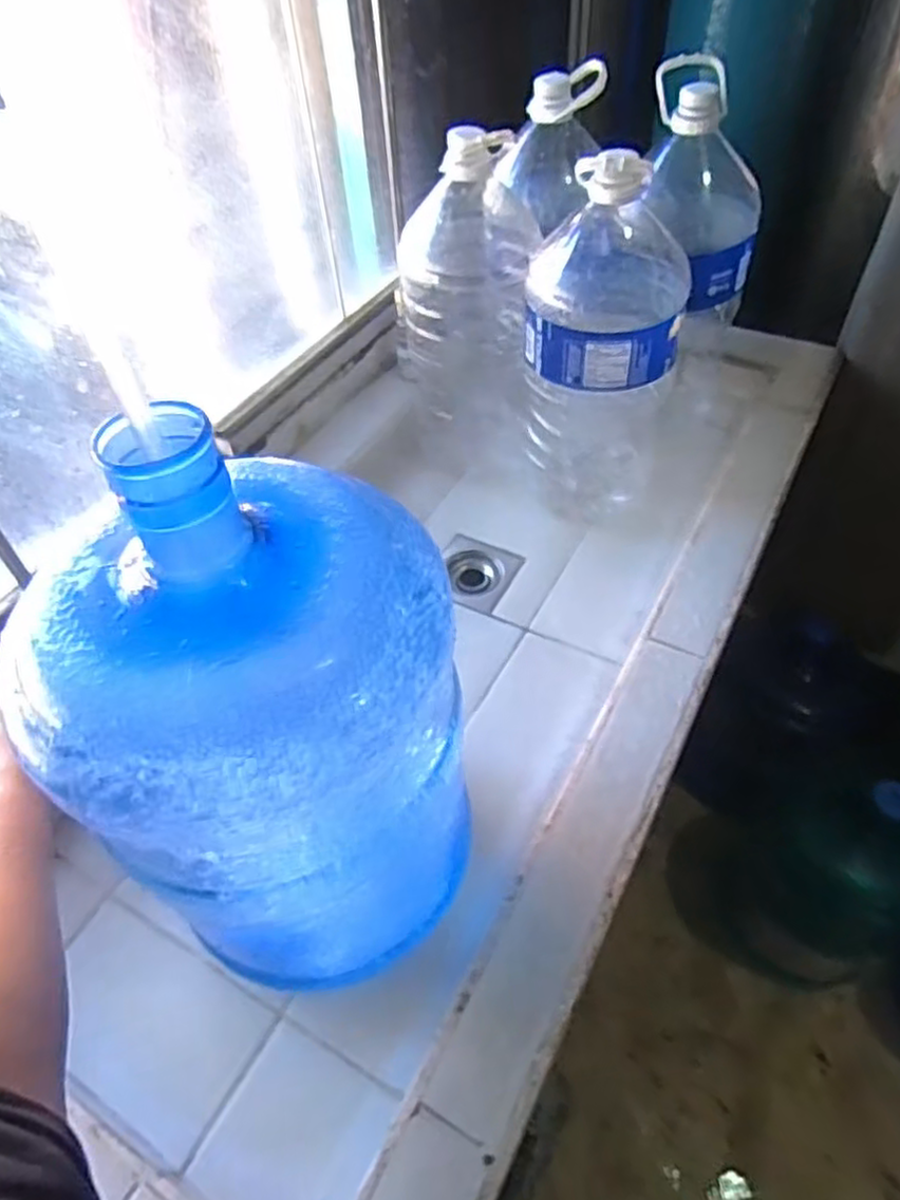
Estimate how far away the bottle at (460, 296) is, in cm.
90.5
